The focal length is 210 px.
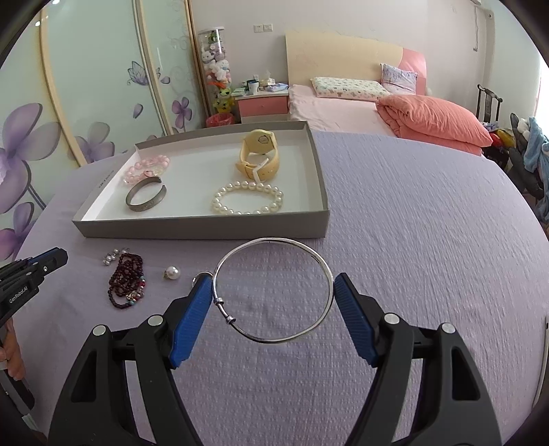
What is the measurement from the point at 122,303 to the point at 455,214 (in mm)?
390

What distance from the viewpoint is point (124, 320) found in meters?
0.142

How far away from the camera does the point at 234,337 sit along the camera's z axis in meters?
0.136

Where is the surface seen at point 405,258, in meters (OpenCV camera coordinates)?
(0.122, 0.033, 0.167)

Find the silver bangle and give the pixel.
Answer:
(273, 292)

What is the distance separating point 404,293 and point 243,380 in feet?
0.465

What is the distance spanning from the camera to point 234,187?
24.2 cm

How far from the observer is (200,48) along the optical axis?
139.2 cm

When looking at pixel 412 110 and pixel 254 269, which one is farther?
pixel 412 110

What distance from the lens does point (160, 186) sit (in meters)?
0.269

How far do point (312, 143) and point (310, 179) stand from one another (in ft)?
0.188

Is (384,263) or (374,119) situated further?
(374,119)

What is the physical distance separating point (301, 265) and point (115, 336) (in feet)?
0.478

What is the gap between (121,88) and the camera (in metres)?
0.786

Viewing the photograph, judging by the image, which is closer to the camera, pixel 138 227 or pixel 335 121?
pixel 138 227

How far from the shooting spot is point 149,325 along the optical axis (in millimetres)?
67

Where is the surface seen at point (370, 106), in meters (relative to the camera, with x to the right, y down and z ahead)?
(0.723, -0.876, 1.302)

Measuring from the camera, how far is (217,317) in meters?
0.147
